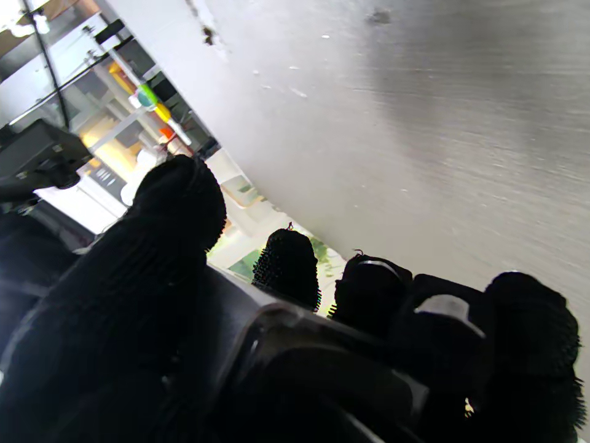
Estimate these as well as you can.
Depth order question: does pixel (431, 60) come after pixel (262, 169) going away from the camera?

No

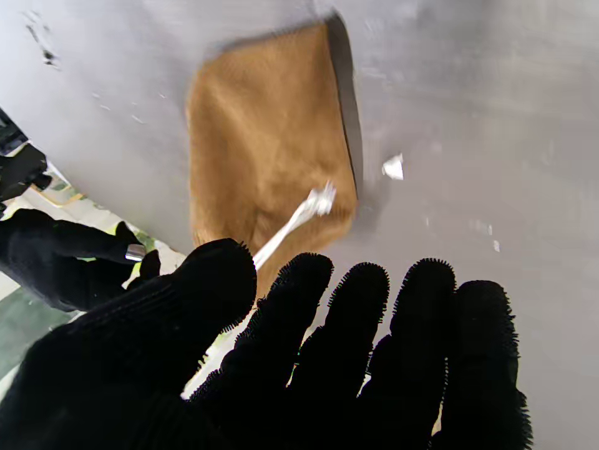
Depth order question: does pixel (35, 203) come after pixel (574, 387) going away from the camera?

Yes

